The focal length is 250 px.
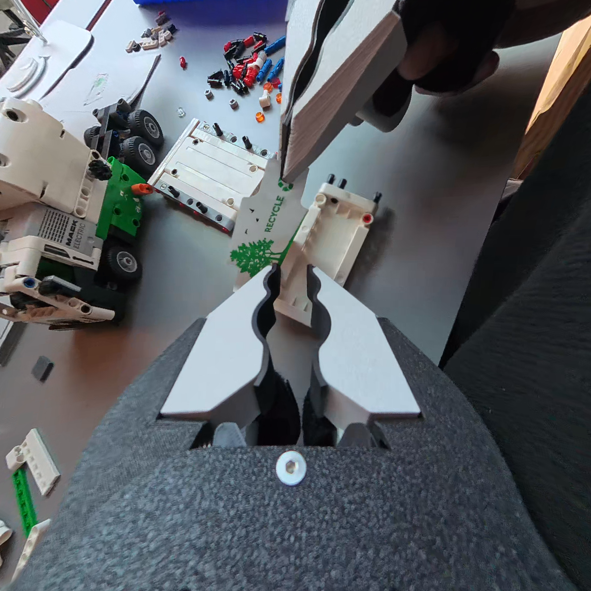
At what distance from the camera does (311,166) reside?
19.2cm

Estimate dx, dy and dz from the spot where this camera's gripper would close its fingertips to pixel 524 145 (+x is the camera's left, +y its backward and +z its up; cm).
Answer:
(-59.9, -49.7, 37.8)

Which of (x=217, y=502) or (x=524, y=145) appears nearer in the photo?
(x=217, y=502)

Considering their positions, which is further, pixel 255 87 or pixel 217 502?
pixel 255 87

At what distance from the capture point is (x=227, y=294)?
18.3 centimetres

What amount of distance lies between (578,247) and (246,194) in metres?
0.183

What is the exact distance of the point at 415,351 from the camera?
8.2 centimetres

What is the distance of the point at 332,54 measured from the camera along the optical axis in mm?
93

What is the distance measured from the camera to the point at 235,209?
192mm

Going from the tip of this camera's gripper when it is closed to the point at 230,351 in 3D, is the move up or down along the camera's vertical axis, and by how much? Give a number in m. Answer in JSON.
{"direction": "down", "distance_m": 0.033}

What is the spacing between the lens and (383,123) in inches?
4.90

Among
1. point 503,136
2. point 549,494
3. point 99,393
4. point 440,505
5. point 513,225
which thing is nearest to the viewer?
point 440,505

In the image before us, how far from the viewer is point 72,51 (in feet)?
1.207

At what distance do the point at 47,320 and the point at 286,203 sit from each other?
0.192 m

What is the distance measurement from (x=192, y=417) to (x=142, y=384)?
0.019 m

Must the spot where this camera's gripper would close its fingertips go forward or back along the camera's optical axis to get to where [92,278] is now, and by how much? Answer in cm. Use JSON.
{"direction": "forward", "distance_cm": 1.9}

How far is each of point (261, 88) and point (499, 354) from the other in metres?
0.279

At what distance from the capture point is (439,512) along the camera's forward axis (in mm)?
44

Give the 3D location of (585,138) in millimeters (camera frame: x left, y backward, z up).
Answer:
(-116, -99, 63)

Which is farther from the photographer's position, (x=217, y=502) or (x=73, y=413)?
(x=73, y=413)

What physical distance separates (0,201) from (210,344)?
0.594 ft

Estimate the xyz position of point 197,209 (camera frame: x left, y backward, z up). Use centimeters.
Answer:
(7.8, -19.9, 6.9)

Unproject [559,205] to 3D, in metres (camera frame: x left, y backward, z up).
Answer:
(-0.103, -0.097, 0.035)

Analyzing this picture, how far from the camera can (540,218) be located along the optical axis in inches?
4.26

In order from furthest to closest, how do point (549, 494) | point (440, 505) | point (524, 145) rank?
point (524, 145) > point (549, 494) > point (440, 505)

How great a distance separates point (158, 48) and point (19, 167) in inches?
11.19

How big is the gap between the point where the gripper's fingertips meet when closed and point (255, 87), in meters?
0.204
